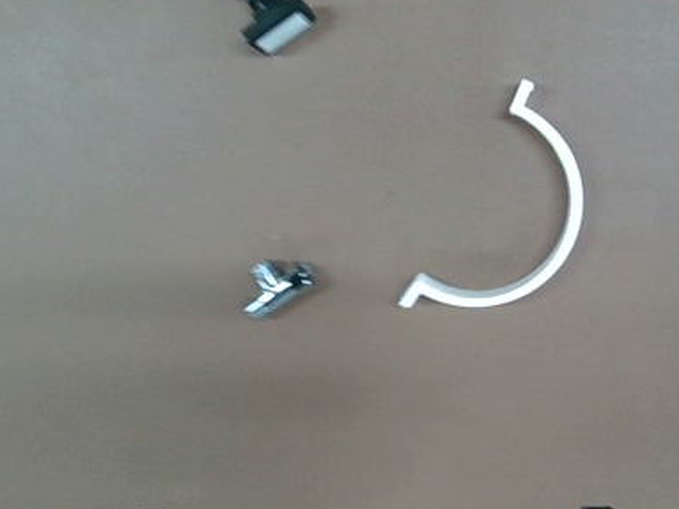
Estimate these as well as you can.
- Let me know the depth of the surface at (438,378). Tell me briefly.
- The camera sees the surface at (438,378) at a depth of 55.4 centimetres.
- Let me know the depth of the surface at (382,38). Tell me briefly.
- The camera sees the surface at (382,38) at a depth of 52.4 centimetres.
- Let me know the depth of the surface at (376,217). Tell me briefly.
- The camera sees the surface at (376,217) at a depth of 54.5 centimetres.
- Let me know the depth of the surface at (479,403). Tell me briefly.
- The camera sees the surface at (479,403) at a depth of 55.0 centimetres.
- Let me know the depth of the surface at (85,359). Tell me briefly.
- The camera sees the surface at (85,359) at a depth of 61.5 centimetres.
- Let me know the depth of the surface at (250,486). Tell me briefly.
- The camera sees the surface at (250,486) at a depth of 60.2 centimetres.
